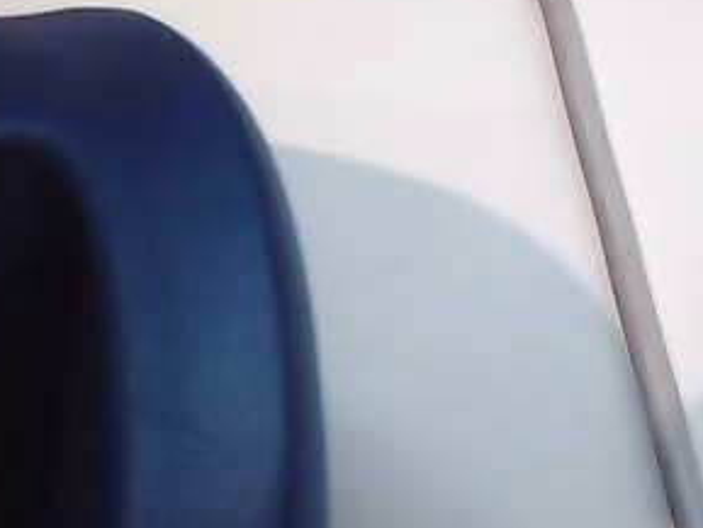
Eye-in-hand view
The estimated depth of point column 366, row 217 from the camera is 0.280m.
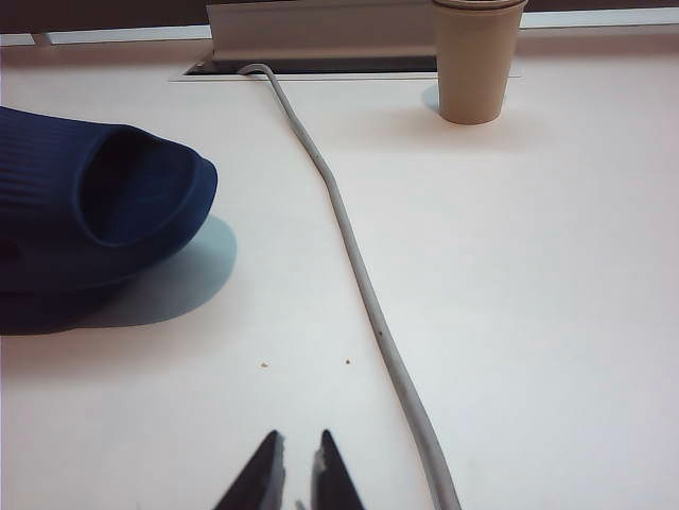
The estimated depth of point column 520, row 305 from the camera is 0.257m.
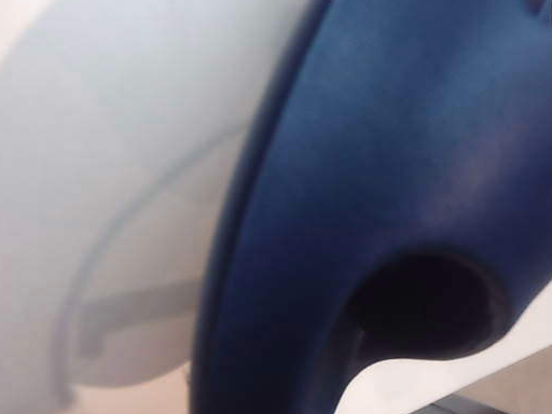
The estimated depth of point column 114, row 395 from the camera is 0.178m.
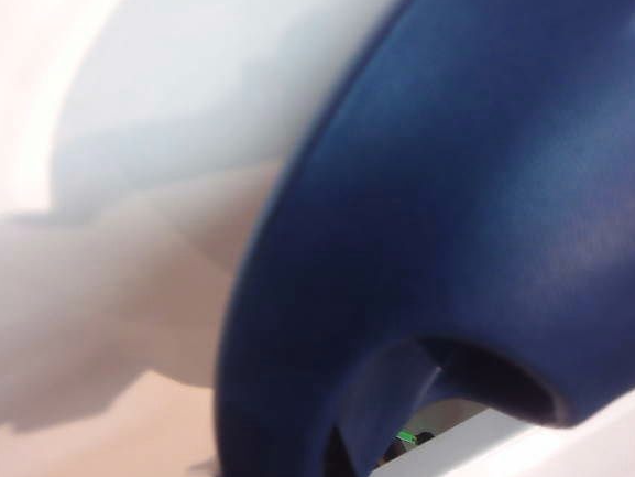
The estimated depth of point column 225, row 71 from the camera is 0.124m.
